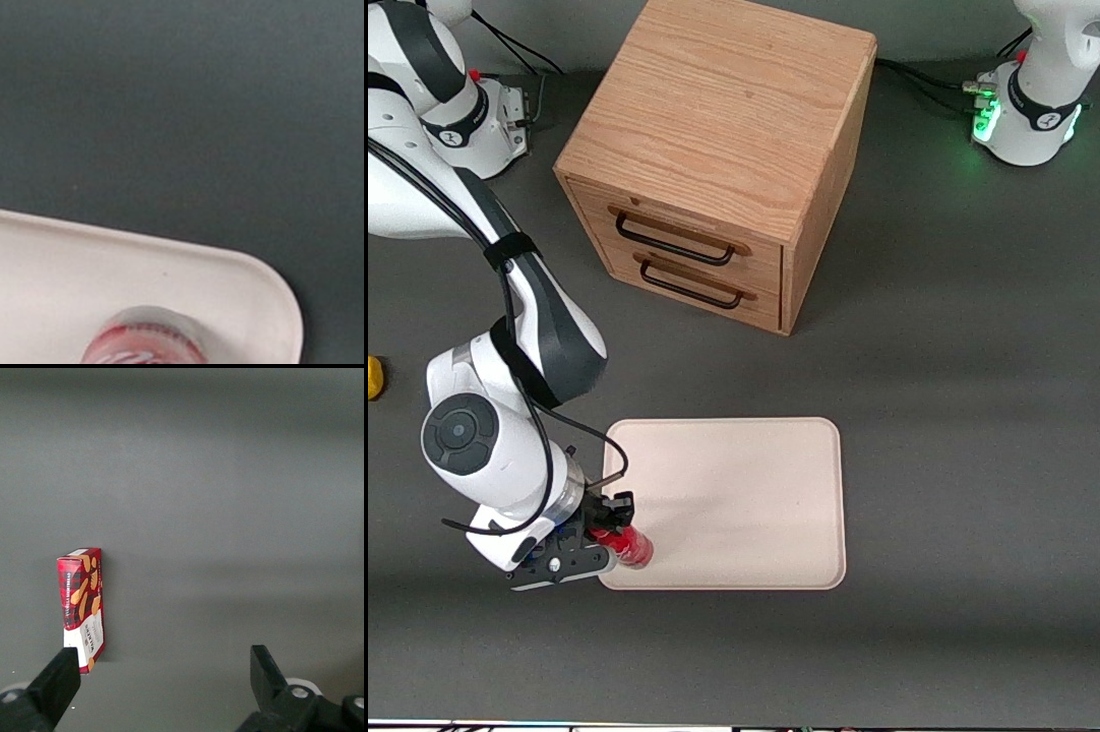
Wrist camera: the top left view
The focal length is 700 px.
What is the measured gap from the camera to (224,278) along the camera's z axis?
0.311 m

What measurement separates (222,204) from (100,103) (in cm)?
7.4

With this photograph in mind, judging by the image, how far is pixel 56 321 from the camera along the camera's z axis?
31.2cm

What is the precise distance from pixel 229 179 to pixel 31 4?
0.125 metres

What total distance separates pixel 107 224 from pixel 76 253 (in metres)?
0.019

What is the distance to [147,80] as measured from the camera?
1.078 ft

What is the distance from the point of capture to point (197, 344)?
29.0 centimetres

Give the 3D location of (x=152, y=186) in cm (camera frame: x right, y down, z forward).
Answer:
(-1.4, 0.3, 32.1)

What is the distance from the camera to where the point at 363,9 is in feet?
1.080

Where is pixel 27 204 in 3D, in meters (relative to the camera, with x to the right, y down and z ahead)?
(-0.072, 0.011, 0.322)

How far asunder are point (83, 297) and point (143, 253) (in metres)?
0.034

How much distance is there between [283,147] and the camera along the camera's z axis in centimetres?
32.1

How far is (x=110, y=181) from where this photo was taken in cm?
32.2

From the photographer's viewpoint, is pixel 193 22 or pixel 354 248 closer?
pixel 354 248

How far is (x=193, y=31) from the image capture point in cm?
33.1

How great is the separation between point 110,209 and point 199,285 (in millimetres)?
53

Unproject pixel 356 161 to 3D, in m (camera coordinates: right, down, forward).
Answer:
(0.077, -0.008, 0.318)

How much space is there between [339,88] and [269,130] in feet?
0.119

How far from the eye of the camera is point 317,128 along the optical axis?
0.321 m
